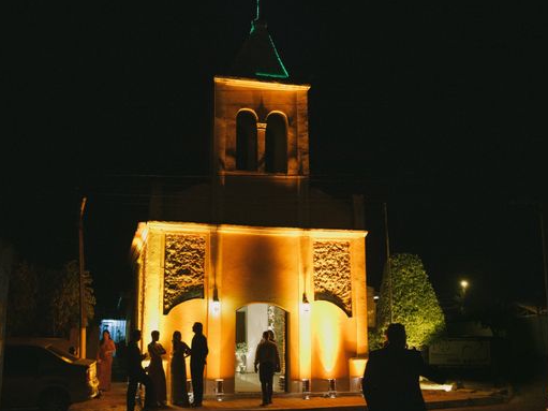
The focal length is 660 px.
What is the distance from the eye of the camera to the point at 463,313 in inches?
1459

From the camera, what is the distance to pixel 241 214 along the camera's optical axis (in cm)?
1840

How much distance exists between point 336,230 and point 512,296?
28.8m

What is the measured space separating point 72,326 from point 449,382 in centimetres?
1636

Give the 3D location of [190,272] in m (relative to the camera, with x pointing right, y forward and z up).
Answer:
(-2.25, 17.70, -1.78)

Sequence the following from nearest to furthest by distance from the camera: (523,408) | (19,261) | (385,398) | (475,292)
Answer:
(385,398), (523,408), (19,261), (475,292)

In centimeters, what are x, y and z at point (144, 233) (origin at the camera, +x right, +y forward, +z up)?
(-367, 1859, -79)

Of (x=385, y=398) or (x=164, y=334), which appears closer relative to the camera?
(x=385, y=398)

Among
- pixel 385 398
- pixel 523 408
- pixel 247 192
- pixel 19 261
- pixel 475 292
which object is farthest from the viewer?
pixel 475 292

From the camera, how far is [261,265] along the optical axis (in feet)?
59.8

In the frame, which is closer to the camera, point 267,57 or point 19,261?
point 267,57

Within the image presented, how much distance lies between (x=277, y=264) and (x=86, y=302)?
11816 millimetres

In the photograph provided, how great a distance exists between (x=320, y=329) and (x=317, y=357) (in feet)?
2.47

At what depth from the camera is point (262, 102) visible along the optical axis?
62.9 ft

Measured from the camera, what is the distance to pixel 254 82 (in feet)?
62.4

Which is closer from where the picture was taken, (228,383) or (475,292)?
(228,383)

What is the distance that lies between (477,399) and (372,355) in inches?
426

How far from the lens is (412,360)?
6.65 metres

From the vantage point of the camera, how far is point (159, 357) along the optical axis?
50.5 feet

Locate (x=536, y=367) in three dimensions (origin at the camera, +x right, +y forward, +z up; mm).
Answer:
(11352, 28766, -6990)

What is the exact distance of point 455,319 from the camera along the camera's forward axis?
117ft

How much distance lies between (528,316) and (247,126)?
2575 centimetres

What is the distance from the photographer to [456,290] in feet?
151
